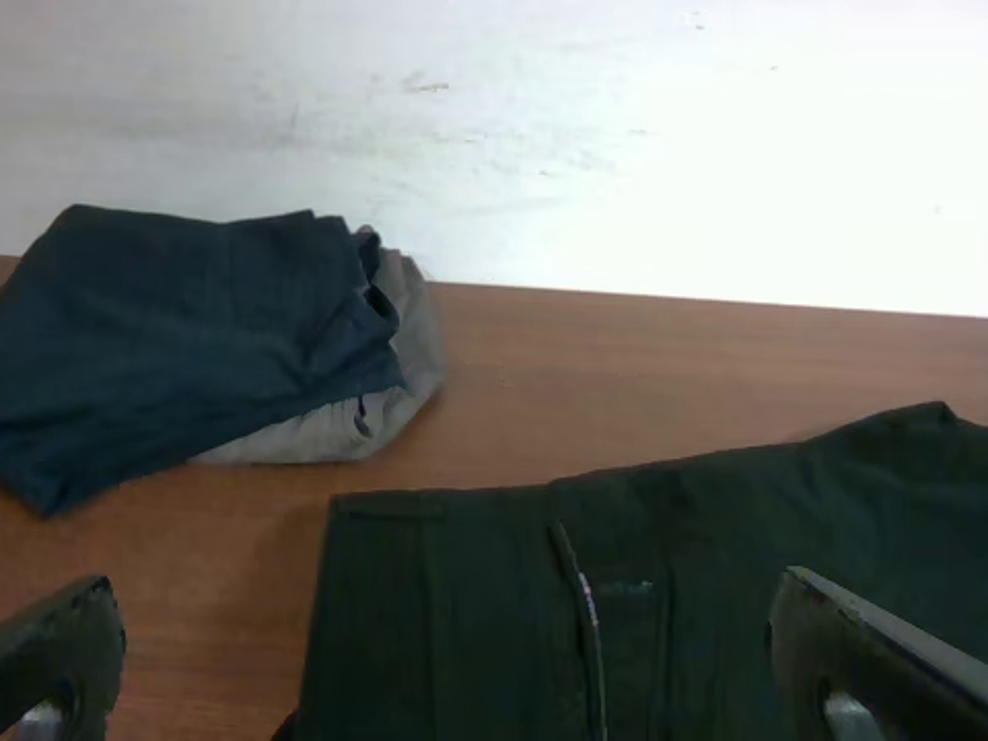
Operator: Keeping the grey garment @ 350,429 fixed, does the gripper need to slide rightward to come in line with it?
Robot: no
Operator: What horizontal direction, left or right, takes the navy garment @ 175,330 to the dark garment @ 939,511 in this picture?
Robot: right
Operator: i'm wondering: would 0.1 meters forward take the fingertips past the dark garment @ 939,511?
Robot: no
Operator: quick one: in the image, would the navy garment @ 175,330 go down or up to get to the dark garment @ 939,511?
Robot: down
